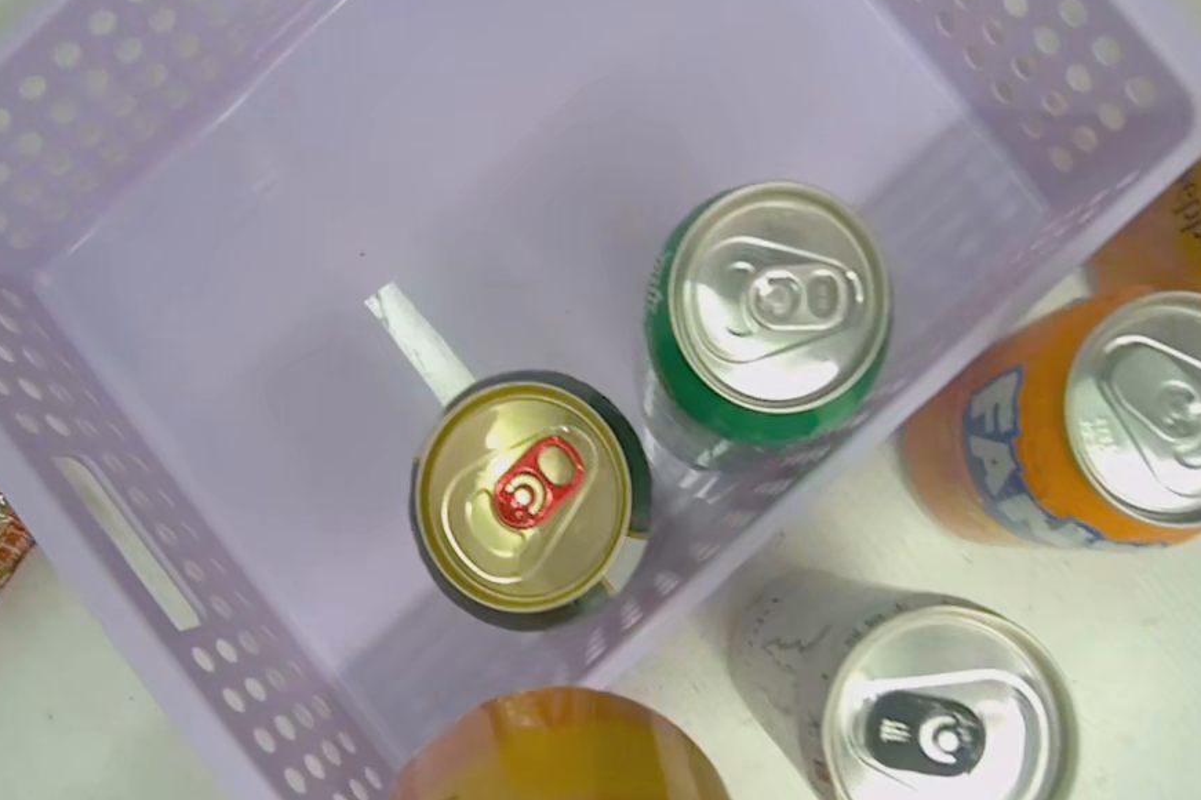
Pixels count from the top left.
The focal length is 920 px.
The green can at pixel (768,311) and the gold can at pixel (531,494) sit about 0.075 metres from each other.
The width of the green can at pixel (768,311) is 0.061 metres.
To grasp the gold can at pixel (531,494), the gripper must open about 0.062 metres.
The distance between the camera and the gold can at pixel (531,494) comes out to 0.242 metres.
